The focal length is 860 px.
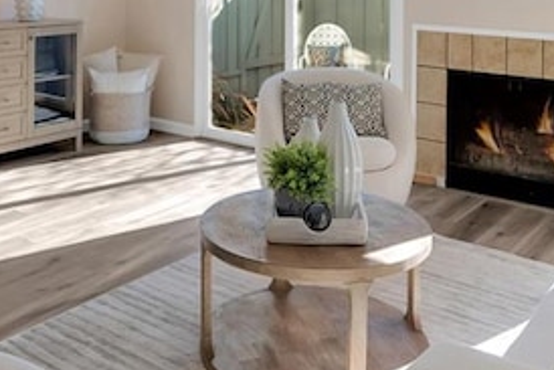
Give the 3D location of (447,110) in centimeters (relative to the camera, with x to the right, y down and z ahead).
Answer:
(106, -46, 545)

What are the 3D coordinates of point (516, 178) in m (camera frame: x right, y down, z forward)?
(1.44, -0.03, 5.29)

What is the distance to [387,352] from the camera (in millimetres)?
2926

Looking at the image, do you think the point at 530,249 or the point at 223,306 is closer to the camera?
the point at 223,306

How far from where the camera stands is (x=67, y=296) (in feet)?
11.5

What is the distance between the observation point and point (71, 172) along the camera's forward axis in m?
5.75

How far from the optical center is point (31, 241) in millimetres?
4237

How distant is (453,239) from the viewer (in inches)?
173

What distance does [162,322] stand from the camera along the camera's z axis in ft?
10.5

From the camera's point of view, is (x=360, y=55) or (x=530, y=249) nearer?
(x=530, y=249)

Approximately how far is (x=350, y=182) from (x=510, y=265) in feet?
4.92

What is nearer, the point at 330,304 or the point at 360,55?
the point at 330,304

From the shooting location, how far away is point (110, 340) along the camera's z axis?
3.03 m

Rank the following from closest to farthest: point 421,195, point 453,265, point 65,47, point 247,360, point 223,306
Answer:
point 247,360 → point 223,306 → point 453,265 → point 421,195 → point 65,47

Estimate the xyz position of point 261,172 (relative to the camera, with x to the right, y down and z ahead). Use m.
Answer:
(-0.07, -0.05, 3.86)

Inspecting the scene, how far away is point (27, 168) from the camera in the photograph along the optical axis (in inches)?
230

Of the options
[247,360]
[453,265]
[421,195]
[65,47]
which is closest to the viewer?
[247,360]

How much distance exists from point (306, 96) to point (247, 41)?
96.6 inches

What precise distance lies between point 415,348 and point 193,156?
3.59 meters

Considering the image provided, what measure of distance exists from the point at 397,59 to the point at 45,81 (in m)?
2.49

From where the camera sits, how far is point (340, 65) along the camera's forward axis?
240 inches

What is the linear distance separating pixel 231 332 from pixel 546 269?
1622mm

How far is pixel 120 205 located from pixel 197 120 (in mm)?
2153
